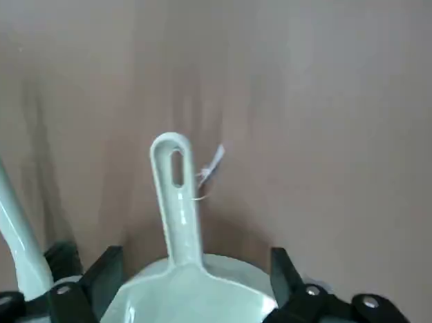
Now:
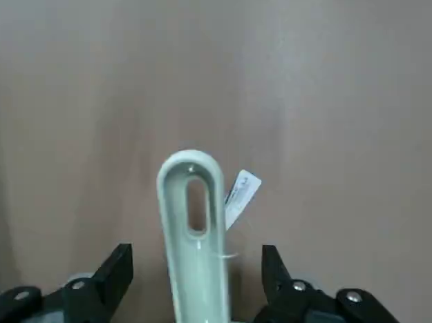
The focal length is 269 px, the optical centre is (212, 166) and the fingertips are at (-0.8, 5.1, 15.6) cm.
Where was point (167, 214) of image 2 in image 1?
[158, 177]
